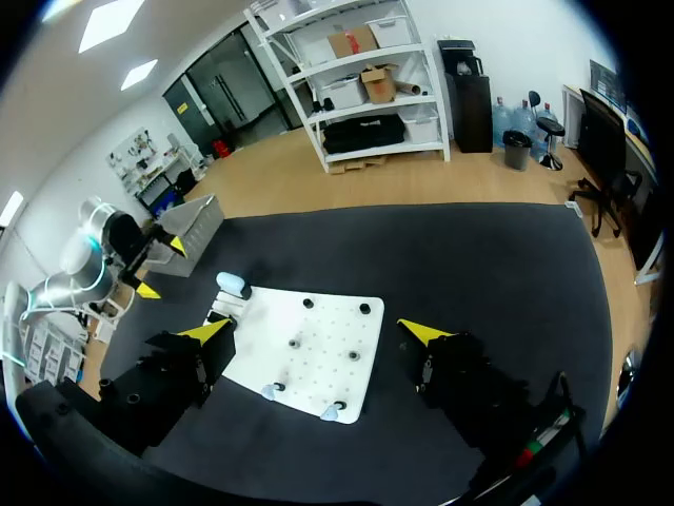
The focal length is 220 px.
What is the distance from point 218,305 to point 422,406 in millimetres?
363

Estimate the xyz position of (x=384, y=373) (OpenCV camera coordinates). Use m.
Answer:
(0.069, 0.142, 0.213)

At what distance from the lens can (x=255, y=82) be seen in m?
2.899

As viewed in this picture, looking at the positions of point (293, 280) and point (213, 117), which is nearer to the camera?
point (293, 280)

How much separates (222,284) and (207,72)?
14.782 ft

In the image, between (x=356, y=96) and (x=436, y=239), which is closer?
(x=436, y=239)

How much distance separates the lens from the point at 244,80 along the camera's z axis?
9.441 ft

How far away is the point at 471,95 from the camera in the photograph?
1.130 m

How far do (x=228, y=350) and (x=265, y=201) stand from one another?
2.168m

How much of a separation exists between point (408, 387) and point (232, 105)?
14.798 ft

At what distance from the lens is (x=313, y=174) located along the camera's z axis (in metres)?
2.153

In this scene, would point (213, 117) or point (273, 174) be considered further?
point (213, 117)

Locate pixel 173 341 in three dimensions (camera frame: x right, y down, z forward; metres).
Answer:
(-0.055, 0.035, 0.063)

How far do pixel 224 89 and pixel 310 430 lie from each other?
4500 millimetres

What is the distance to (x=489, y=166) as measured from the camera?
134.8 cm

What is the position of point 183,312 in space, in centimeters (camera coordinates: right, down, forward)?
(-30.1, 14.3, 40.0)

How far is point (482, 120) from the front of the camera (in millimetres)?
1244

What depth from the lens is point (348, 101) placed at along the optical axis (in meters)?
1.479

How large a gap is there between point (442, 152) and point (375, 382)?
1.946 meters

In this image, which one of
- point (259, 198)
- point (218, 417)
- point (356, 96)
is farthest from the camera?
point (259, 198)

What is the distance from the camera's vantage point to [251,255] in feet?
1.431

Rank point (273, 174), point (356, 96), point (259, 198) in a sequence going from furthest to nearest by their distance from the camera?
point (273, 174) → point (259, 198) → point (356, 96)

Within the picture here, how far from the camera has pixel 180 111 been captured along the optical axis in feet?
11.188
